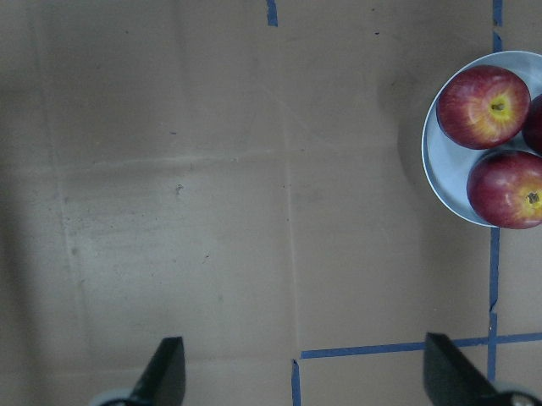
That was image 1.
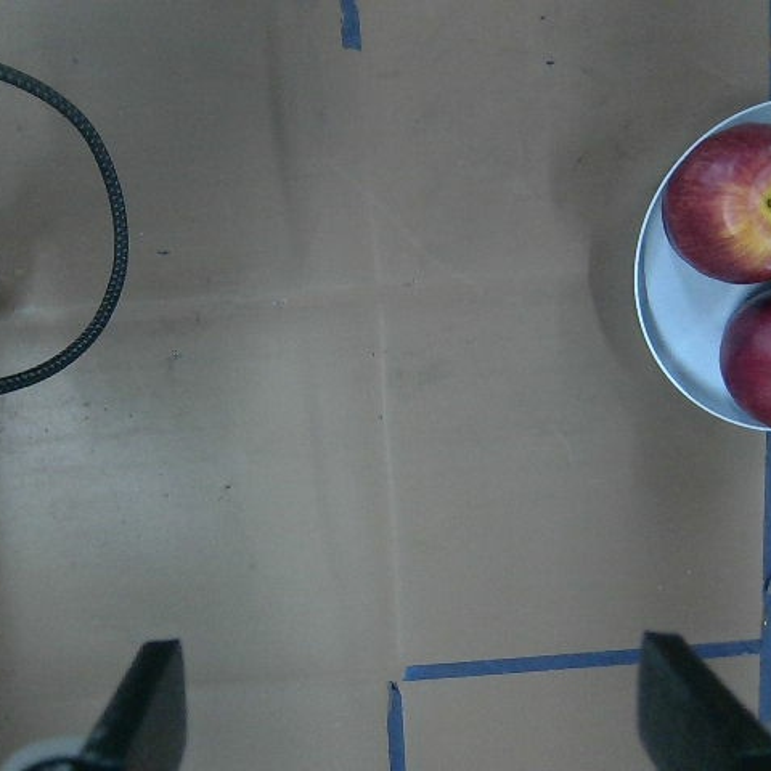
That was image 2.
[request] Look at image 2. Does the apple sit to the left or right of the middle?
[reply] right
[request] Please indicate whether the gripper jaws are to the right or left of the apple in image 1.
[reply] left
